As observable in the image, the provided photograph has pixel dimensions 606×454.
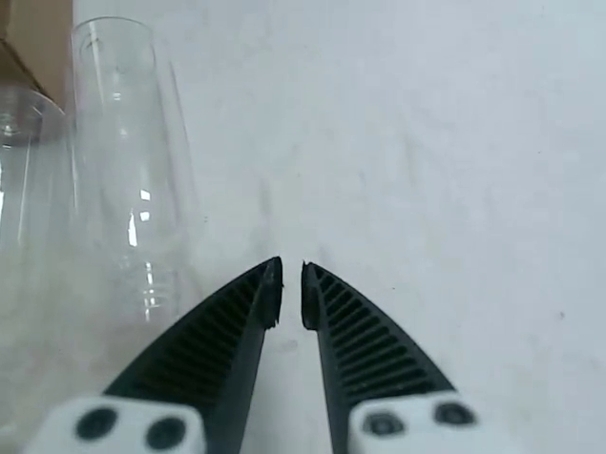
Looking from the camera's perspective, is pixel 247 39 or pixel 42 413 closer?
pixel 42 413

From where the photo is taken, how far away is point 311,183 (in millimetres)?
201

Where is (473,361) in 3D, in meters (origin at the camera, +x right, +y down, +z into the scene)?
(0.066, 0.052, 0.167)

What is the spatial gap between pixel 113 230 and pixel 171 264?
3.1 centimetres

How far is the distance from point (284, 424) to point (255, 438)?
0.037 feet

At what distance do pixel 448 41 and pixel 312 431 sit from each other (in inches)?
8.58

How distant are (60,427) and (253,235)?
12.0cm

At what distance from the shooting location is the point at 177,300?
0.575ft

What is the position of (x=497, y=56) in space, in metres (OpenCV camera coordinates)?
(0.110, -0.096, 0.242)

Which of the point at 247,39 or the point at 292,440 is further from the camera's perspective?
the point at 247,39

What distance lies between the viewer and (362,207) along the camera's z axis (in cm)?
19.5

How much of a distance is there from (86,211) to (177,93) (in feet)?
0.26

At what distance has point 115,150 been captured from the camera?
0.665 feet

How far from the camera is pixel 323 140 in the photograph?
213 millimetres

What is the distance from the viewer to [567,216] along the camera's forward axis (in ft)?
0.65

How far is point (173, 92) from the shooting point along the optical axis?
8.94 inches

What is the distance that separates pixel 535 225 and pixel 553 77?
9.7 cm

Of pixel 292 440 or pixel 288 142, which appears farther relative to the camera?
pixel 288 142

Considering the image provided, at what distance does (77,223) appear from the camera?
18.5 centimetres

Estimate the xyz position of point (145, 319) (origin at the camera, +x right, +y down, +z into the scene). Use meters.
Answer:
(-0.062, 0.036, 0.172)

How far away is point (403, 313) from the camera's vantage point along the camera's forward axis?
176 millimetres
